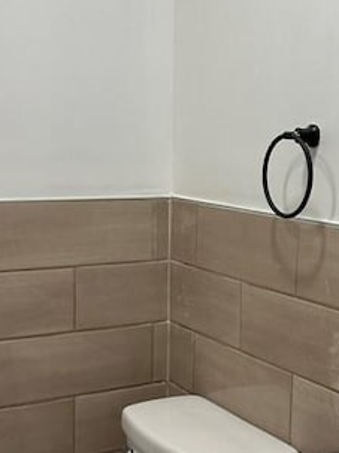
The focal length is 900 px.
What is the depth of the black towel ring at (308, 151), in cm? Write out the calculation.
Opposite edges: (299, 126), (285, 220)
Actual size ~ 19.1 cm
Size in the image = sqrt((299 - 285)**2 + (220 - 126)**2) = 95 px
Depth = focal length * actual size / size in the image = 900 * 19.1 / 95 = 180.9 cm
